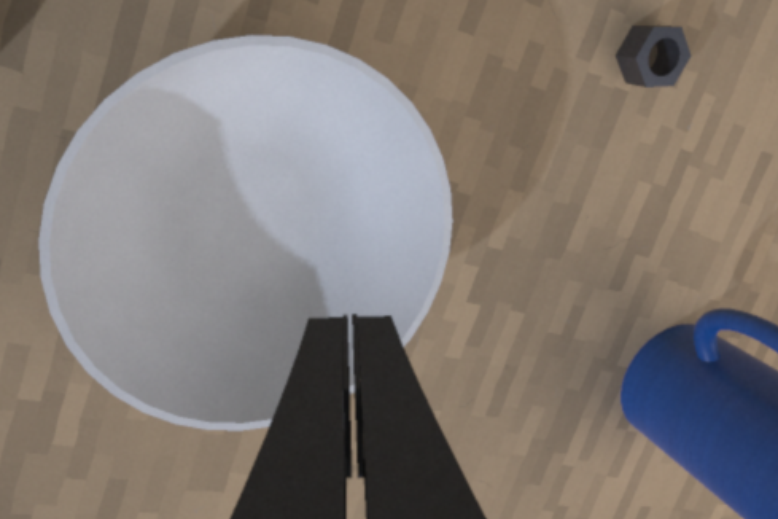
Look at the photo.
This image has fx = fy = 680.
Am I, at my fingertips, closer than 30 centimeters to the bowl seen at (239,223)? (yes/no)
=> yes
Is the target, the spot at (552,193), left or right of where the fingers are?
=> Confirmed: right.
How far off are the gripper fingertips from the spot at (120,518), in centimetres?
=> 21.0 centimeters, roughly.
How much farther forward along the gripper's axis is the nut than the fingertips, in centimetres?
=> Approx. 18.6 centimeters.
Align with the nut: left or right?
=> Right, as far as I can tell.
